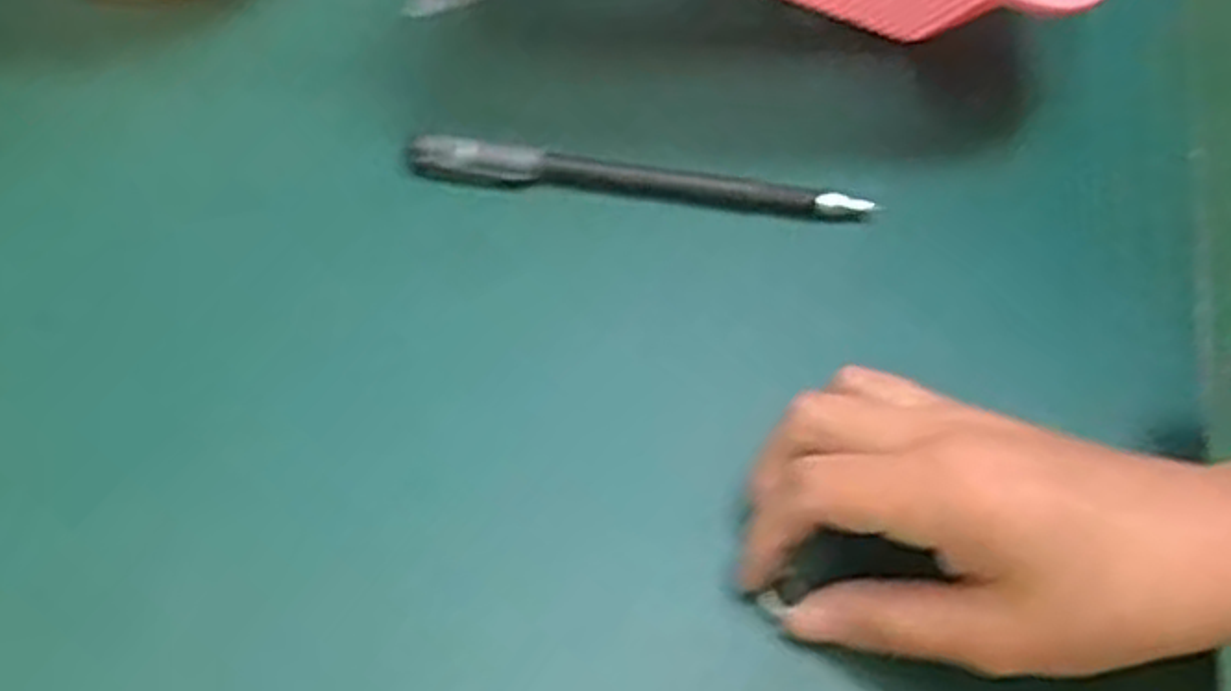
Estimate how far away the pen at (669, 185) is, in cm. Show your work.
Opposite edges: (405, 155), (876, 212)
Physical size across the line of sight ≈ 15.6 cm
Size in pixels = √((876 - 405)² + (212 - 155)²) = 474 px
Focal length ≈ 1210 px
Depth = focal length · physical size / size in pixels = 1210 · 15.6 / 474 = 39.8 cm
